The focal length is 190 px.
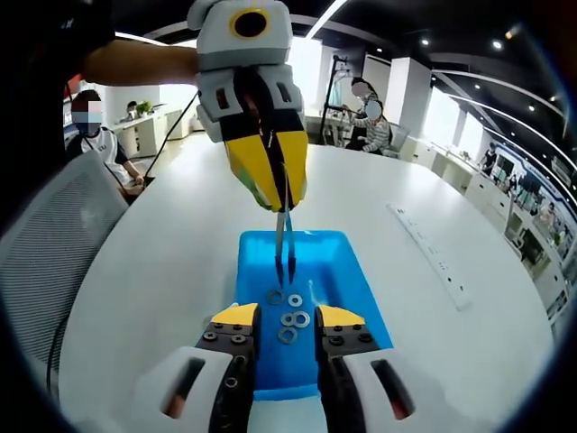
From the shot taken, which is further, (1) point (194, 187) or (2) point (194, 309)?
(1) point (194, 187)

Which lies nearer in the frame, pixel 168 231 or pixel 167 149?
pixel 168 231

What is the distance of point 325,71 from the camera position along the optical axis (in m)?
3.001

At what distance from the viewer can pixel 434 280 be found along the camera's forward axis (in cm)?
23.2

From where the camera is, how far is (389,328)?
0.569 ft

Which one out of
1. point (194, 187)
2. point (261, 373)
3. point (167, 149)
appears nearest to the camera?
point (261, 373)

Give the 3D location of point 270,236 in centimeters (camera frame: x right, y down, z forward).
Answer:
(-2.2, 1.8, 21.0)

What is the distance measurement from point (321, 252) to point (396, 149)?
7.410 ft

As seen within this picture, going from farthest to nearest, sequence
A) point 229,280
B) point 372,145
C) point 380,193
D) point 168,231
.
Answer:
point 372,145 > point 380,193 > point 168,231 > point 229,280

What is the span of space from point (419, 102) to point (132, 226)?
4.761 m

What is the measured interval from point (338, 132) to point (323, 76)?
208.4cm

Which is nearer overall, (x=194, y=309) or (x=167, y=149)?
(x=194, y=309)

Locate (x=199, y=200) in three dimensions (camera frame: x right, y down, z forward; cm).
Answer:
(-17.2, -3.8, 33.6)

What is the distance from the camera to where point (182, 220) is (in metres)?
0.285

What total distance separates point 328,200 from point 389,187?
0.242 m

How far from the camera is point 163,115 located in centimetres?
254.2

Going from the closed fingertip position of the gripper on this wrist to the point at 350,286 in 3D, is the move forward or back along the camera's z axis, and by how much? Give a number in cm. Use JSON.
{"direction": "forward", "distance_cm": 6.2}

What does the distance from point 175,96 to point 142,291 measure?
15.589 feet

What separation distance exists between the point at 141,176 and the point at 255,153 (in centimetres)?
102.8

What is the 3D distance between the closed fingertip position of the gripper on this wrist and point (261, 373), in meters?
0.081

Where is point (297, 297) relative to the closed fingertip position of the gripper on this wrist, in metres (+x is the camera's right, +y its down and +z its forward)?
(0.005, 0.023, 0.073)

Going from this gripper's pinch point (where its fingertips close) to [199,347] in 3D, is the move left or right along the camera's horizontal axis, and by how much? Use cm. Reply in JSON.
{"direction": "left", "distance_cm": 4.1}

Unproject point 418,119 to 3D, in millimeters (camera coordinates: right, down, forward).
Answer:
(2846, -2230, 3055)

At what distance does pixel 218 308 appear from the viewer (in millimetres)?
180

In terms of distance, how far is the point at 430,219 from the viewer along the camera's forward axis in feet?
1.252

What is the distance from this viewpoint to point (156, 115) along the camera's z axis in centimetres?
229.9

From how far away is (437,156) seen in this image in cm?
212.3
